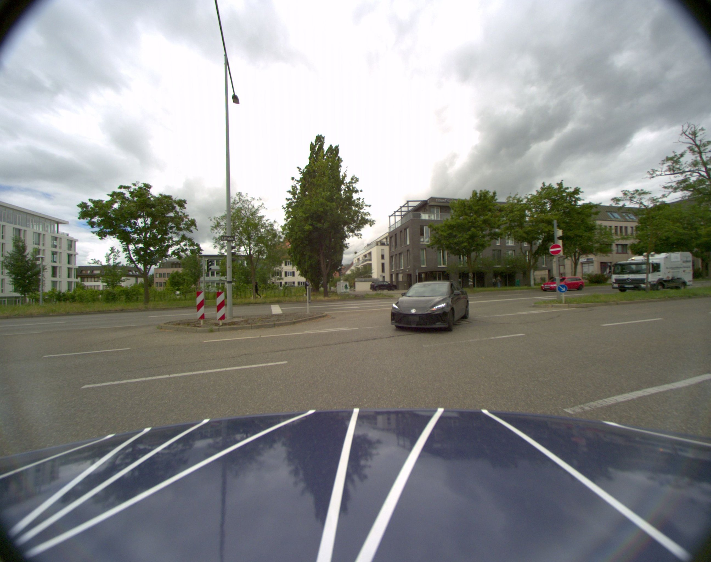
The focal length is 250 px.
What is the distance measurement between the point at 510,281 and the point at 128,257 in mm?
48181

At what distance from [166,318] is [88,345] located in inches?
244

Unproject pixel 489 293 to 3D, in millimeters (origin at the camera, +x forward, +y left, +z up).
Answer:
(23488, -12437, -935)

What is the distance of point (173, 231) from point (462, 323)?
20390 mm

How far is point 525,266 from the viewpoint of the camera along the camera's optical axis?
116 feet

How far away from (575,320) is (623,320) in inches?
64.3

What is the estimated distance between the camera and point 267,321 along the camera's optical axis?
33.6ft

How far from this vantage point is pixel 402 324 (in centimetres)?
864

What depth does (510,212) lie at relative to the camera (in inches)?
1182

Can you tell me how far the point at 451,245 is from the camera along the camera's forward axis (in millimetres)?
27601

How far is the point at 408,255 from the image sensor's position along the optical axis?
3817 centimetres

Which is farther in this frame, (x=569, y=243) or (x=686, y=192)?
(x=569, y=243)

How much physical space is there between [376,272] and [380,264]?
2.00m

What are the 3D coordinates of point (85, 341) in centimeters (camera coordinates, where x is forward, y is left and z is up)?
(791, 861, -183)

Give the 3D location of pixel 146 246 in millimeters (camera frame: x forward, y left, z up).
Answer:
(16715, 14109, 2468)

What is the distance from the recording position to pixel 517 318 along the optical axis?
31.6 ft

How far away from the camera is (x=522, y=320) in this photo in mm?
9167

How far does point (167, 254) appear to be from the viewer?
18.3m

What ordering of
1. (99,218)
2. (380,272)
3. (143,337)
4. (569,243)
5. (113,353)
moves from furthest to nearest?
(380,272)
(569,243)
(99,218)
(143,337)
(113,353)

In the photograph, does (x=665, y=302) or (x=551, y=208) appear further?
(x=551, y=208)

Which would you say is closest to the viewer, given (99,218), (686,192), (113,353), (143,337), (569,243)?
(113,353)

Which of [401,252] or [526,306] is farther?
[401,252]

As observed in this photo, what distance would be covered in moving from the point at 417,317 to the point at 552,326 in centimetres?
435
